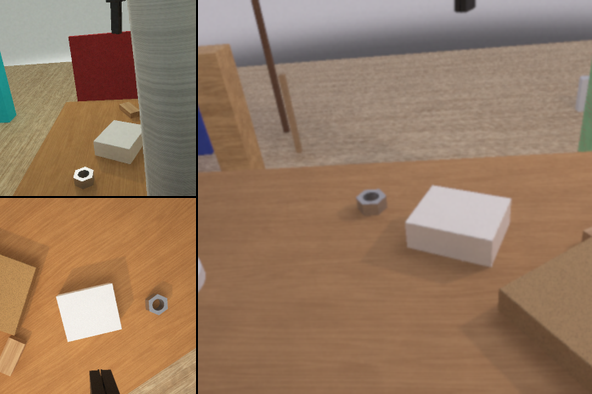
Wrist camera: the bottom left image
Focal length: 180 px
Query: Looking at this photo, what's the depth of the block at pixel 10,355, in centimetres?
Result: The camera is 35.5 centimetres from the block at pixel 10,355.
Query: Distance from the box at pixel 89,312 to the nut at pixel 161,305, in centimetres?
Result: 15.8 centimetres
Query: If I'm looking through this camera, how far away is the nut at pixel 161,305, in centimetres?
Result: It's roughly 39.0 centimetres from the lens.
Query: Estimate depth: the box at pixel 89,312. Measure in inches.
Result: 13.5 inches from the camera.
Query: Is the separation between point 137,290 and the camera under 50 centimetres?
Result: Yep
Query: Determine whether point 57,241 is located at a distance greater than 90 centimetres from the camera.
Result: Nope
